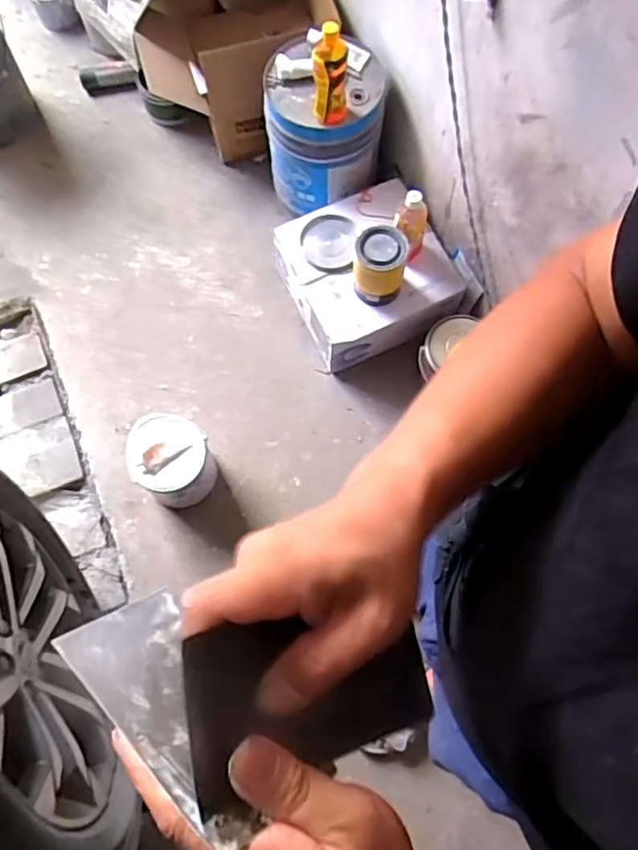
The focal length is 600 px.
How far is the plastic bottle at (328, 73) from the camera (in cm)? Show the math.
Endpoints: (330, 21), (330, 125)
True size ≈ 20.5 cm
Apparent size = 125 - 21 = 104 px
Depth = focal length × true size / apparent size = 600 × 20.5 / 104 = 118.3 cm
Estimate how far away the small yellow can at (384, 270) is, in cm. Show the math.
Endpoints: (384, 225), (376, 306)
True size ≈ 17.3 cm
Apparent size = √((384 - 376)² + (306 - 225)²) = 81 px
Depth = focal length × true size / apparent size = 600 × 17.3 / 81 = 128.1 cm
